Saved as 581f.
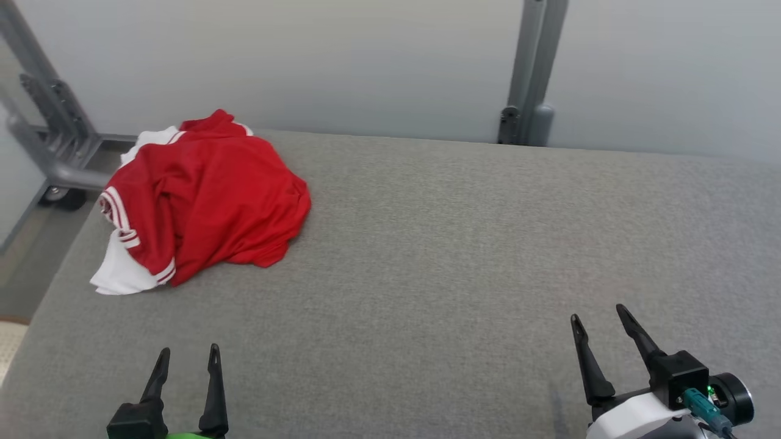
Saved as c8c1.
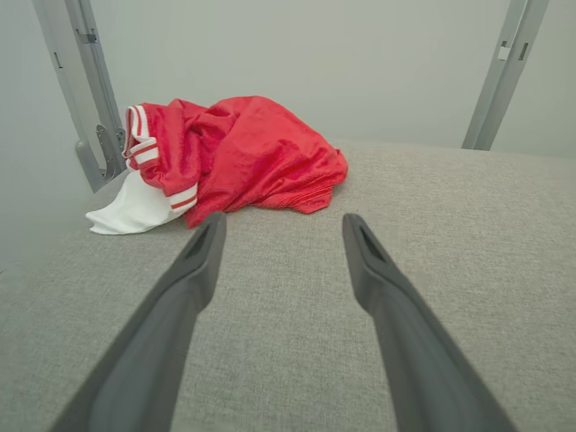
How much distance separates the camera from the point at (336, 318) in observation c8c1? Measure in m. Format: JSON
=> {"estimate_m": 0.210}
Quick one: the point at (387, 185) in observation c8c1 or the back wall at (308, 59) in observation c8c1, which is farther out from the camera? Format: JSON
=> {"estimate": "back wall at (308, 59) in observation c8c1"}
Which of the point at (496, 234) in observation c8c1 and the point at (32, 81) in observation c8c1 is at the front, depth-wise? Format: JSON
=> {"estimate": "point at (496, 234) in observation c8c1"}
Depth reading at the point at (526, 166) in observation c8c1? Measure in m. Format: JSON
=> {"estimate_m": 0.408}
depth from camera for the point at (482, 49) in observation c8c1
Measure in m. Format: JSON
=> {"estimate_m": 0.631}
